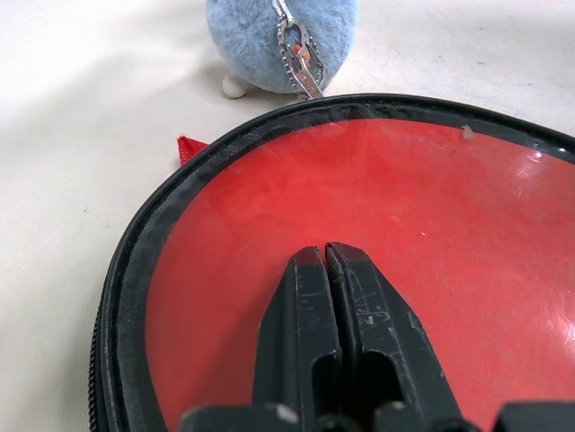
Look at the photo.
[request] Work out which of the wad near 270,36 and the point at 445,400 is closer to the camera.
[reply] The nearer one is the point at 445,400.
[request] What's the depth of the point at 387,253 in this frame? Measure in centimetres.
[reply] About 11.0 cm from the camera.
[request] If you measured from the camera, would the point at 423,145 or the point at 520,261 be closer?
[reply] Looks like the point at 520,261.
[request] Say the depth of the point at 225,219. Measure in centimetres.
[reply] Maybe 11.6 cm.
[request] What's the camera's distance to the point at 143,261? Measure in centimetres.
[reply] The camera is 10.2 cm from the point at 143,261.
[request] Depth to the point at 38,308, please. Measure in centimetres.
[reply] About 11.9 cm.
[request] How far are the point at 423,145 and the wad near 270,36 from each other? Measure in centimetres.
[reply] roughly 8.1 cm
